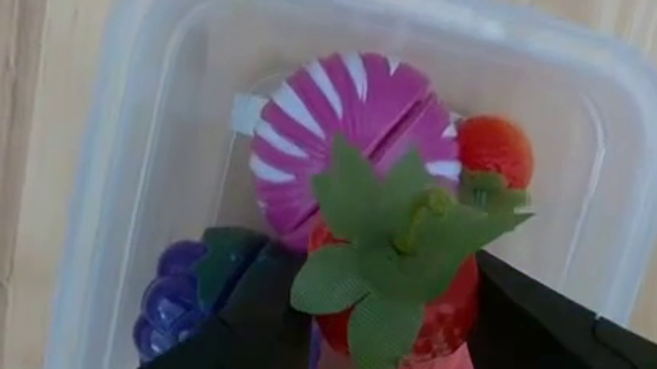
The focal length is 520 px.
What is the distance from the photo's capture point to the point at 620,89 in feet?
0.517

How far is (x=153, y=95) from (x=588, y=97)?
133 millimetres

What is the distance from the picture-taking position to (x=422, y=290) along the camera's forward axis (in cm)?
7.9

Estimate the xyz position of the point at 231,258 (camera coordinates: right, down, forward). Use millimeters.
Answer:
(-24, 18, 128)

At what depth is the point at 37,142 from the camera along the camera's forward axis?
161 millimetres

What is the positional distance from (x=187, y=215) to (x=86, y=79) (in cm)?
5.1

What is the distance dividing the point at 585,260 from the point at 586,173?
1.12 inches

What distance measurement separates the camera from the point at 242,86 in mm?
158

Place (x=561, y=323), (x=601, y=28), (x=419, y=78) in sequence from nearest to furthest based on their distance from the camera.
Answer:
1. (x=561, y=323)
2. (x=419, y=78)
3. (x=601, y=28)

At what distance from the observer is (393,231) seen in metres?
0.083

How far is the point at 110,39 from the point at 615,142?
158mm

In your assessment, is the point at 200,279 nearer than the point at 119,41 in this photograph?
Yes

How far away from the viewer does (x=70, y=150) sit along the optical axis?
0.162 m

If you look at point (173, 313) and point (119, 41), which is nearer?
point (173, 313)

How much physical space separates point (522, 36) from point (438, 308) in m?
0.106

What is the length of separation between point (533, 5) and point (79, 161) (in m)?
0.147

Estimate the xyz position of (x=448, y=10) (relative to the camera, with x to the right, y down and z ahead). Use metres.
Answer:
(0.036, -0.052, 0.154)

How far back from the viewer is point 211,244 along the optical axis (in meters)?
0.133

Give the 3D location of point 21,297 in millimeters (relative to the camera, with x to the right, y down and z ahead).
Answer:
(-100, 37, 169)

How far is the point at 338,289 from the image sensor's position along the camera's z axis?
0.261 ft

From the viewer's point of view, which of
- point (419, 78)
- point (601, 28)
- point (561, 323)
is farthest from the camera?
point (601, 28)

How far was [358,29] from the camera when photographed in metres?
0.155

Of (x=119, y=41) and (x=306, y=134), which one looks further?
(x=119, y=41)
